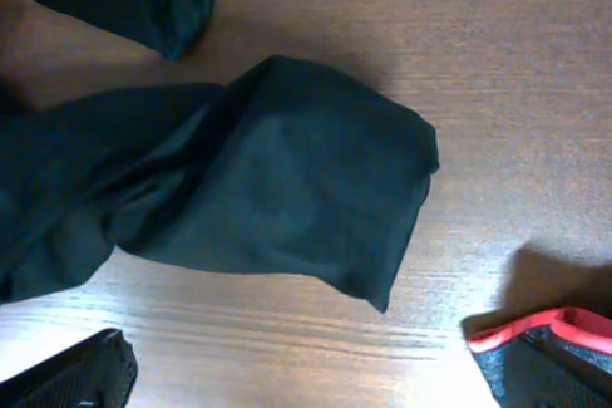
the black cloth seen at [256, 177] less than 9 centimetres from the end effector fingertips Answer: No
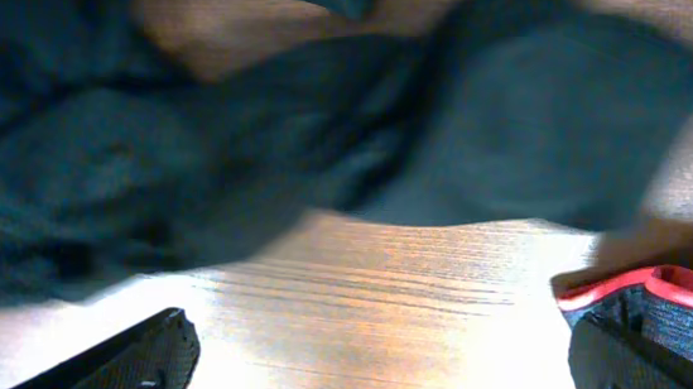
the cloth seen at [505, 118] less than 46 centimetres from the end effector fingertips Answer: Yes
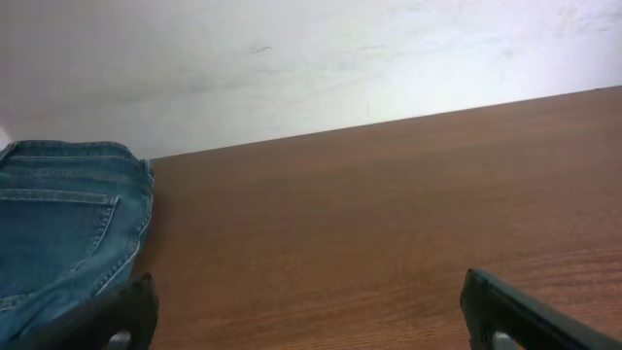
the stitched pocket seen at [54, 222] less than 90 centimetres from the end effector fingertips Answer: Yes
